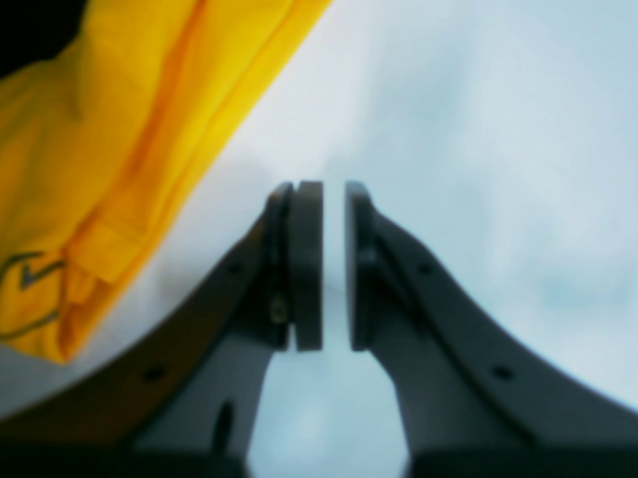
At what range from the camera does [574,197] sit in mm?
178

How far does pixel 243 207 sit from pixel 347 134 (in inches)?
2.27

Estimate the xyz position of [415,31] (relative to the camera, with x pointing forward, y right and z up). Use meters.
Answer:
(0.183, 0.045, 0.098)

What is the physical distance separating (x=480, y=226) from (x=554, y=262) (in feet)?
0.125

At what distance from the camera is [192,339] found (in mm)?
66

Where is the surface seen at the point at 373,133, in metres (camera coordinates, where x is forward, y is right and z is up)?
(0.180, 0.025, 0.049)

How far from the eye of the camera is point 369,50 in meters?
0.183

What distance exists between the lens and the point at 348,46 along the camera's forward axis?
0.602 feet

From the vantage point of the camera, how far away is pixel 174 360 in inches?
2.42

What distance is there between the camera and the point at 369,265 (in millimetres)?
85

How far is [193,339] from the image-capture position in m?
0.065

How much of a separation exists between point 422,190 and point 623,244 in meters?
0.095

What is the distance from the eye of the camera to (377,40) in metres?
0.183

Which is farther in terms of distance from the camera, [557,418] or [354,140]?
[354,140]

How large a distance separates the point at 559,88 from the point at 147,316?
0.709ft

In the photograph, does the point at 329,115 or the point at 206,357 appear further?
the point at 329,115

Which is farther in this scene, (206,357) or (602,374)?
(602,374)
